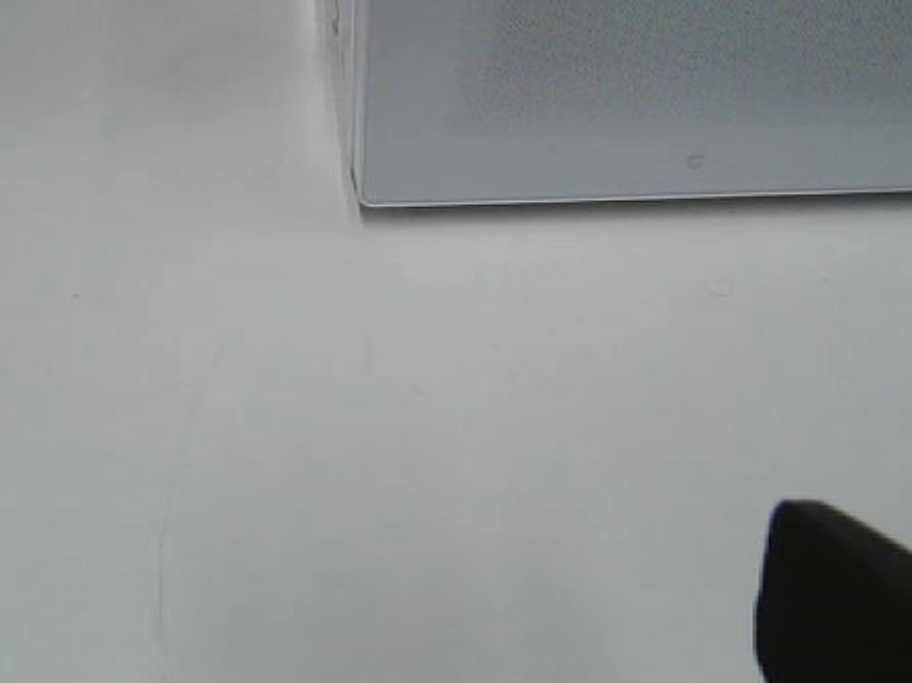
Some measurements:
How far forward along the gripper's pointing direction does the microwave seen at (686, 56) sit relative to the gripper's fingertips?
0.39 m.
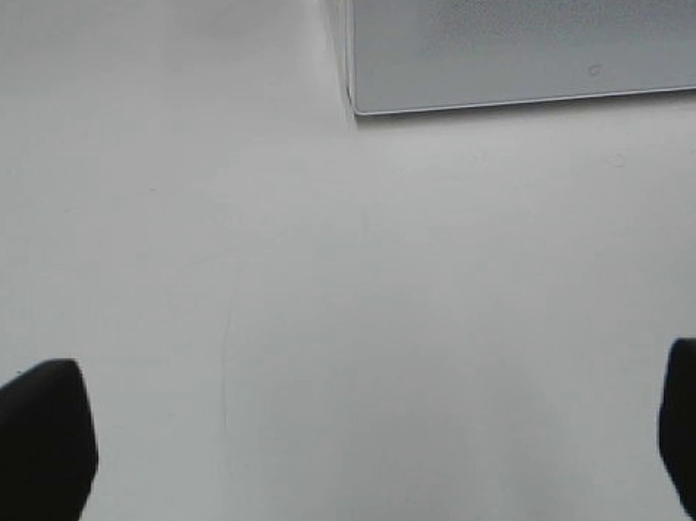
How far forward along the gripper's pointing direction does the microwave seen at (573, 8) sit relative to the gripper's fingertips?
0.40 m.
